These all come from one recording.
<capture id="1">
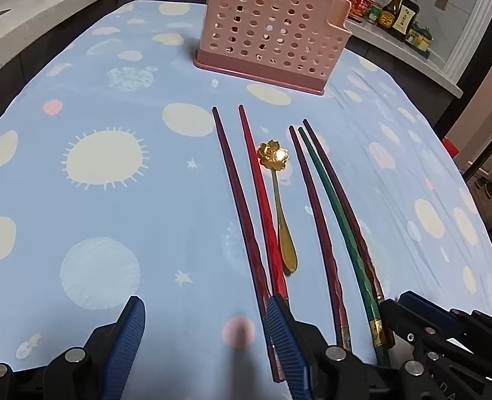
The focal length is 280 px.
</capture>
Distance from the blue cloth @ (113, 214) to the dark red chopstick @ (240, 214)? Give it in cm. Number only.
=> 8.7
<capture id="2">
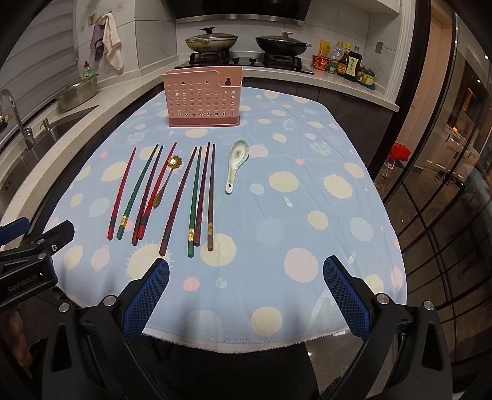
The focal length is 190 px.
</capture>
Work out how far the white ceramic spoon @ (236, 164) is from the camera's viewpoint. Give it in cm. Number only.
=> 34.0
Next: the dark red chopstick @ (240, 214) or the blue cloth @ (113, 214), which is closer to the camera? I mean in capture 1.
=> blue cloth
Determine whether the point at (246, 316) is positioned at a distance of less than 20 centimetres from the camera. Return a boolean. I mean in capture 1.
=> true
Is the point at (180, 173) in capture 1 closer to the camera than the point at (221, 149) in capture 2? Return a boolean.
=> true
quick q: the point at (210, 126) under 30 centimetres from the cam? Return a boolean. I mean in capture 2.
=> false
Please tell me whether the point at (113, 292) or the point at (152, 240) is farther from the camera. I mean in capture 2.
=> point at (152, 240)
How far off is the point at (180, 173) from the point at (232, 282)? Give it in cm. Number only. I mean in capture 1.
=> 9.0
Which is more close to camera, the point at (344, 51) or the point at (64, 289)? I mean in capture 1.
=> point at (64, 289)
